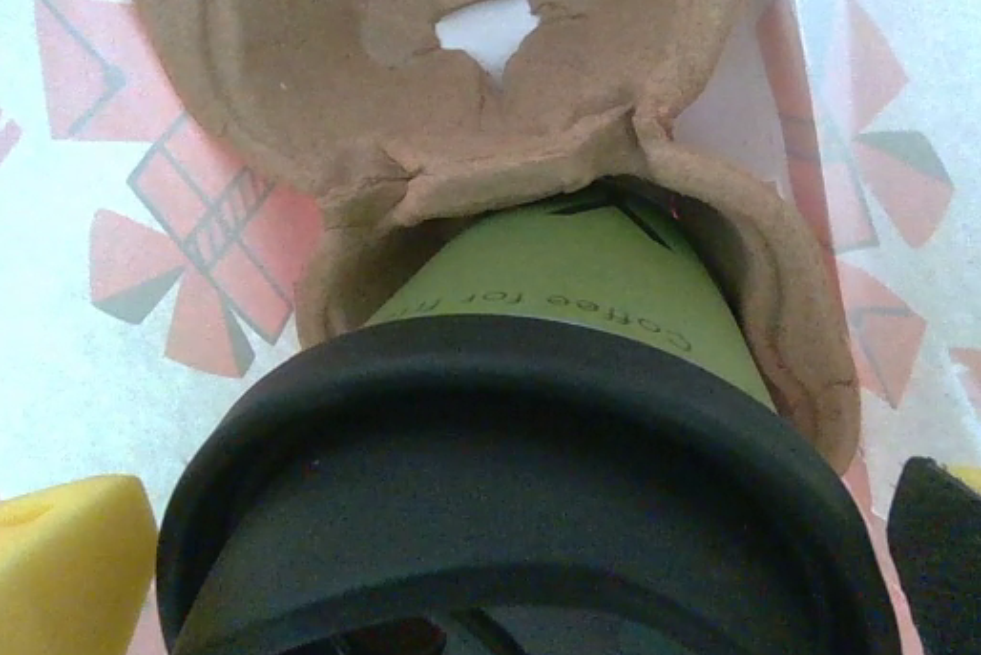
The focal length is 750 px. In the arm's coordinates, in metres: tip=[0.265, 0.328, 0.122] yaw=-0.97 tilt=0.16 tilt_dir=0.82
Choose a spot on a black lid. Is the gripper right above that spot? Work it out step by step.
Black lid: pixel (428, 464)
Spot straight below the gripper: (526, 510)
Gap right in the image ≈ -0.010 m
Gap up in the image ≈ 0.016 m
Image right, in the arm's axes = (cos(yaw), sin(yaw)) = (cos(-0.97), sin(-0.97)) = (0.565, -0.825)
Image up, in the arm's axes = (-sin(yaw), cos(yaw)) = (0.825, 0.565)
Move = gap right × image right + gap up × image up = -0.010 × (0.565, -0.825) + 0.016 × (0.825, 0.565) = (0.008, 0.017) m
Target = tip + move = (0.265, 0.328) + (0.008, 0.017) = (0.273, 0.345) m
Distance to move = √(0.008² + 0.017²) = 0.019 m
Lined up (within 0.02 m)? 0.019 < 0.02, so yes
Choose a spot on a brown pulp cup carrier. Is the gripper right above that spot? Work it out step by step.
Brown pulp cup carrier: pixel (376, 102)
Spot straight below the gripper: (526, 510)
Gap right in the image ≈ -0.039 m
Gap up in the image ≈ 0.037 m
Image right, in the arm's axes = (cos(yaw), sin(yaw)) = (cos(-0.97), sin(-0.97)) = (0.565, -0.825)
Image up, in the arm's axes = (-sin(yaw), cos(yaw)) = (0.825, 0.565)
Move = gap right × image right + gap up × image up = -0.039 × (0.565, -0.825) + 0.037 × (0.825, 0.565) = (0.008, 0.053) m
Target = tip + move = (0.265, 0.328) + (0.008, 0.053) = (0.273, 0.381) m
Distance to move = √(0.008² + 0.053²) = 0.054 m
Lined up (within 0.02 m)? 0.054 ≥ 0.02, so no
